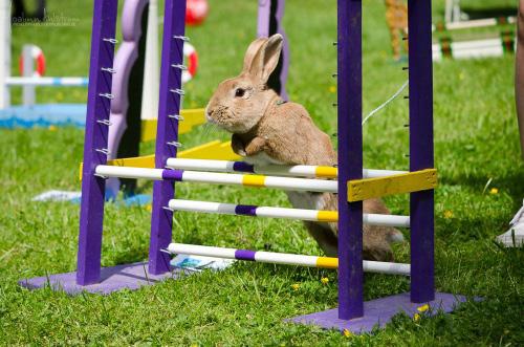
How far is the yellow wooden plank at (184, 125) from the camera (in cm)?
917.2
